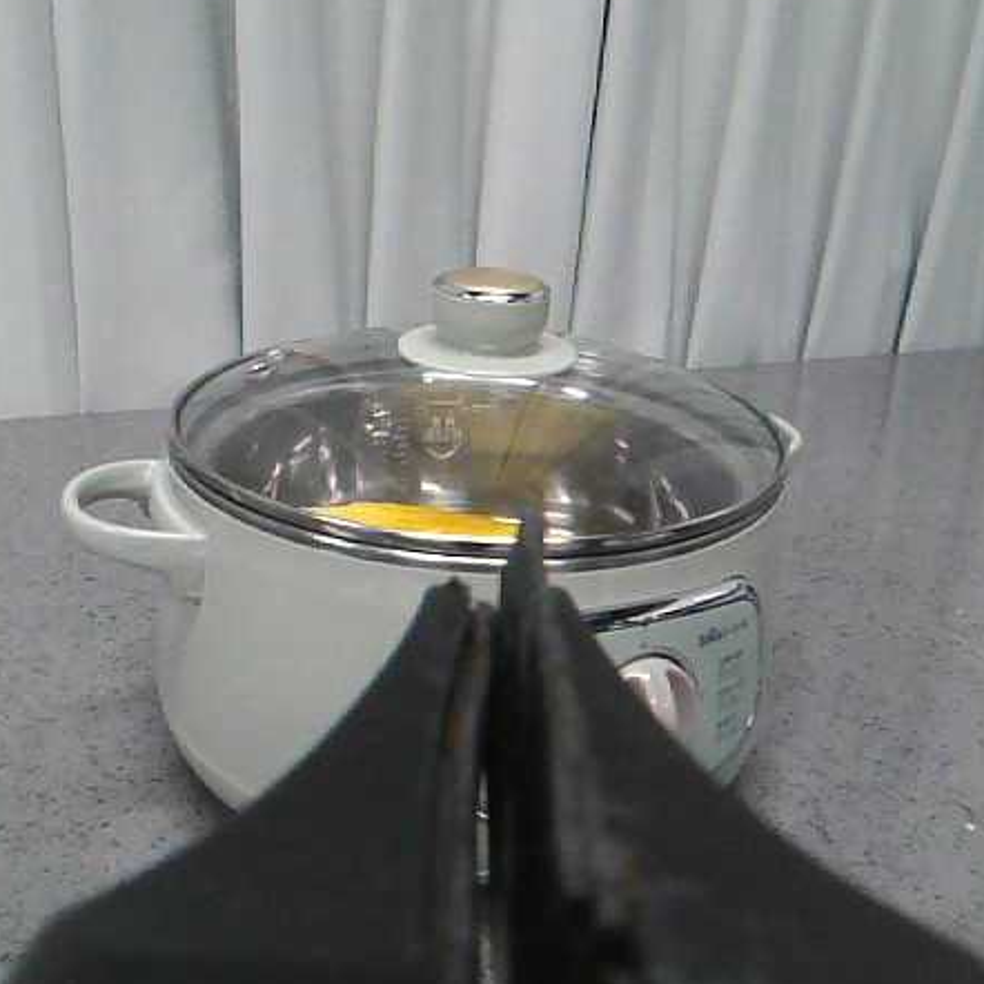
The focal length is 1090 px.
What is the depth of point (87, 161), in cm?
75.4
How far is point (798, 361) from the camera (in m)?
1.079
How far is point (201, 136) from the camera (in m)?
0.781
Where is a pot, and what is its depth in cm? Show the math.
Position in the image: (263, 539)
Edge pixels: (94, 550), (774, 513)
Apparent span = sqrt((774 - 94)**2 + (550 - 513)**2) = 681 px
Actual span ~ 23.0 cm
Depth = focal length * actual span / apparent span = 1090 * 23.0 / 681 = 36.8 cm
